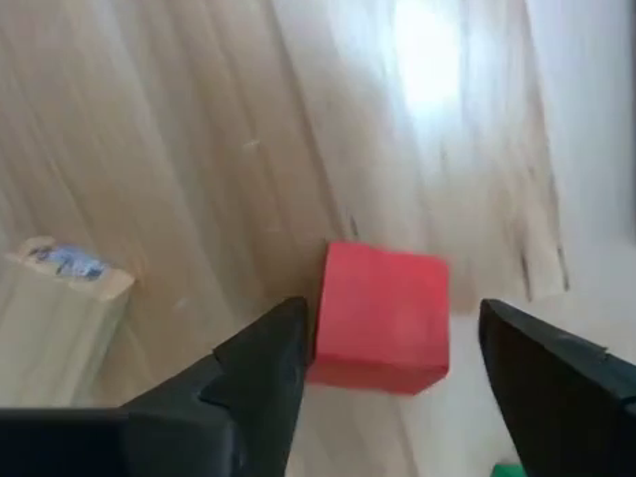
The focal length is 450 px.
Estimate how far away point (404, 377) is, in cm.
10.2
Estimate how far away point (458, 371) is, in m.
0.12
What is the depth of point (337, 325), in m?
0.10
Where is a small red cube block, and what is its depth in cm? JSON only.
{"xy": [382, 317], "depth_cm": 9.9}
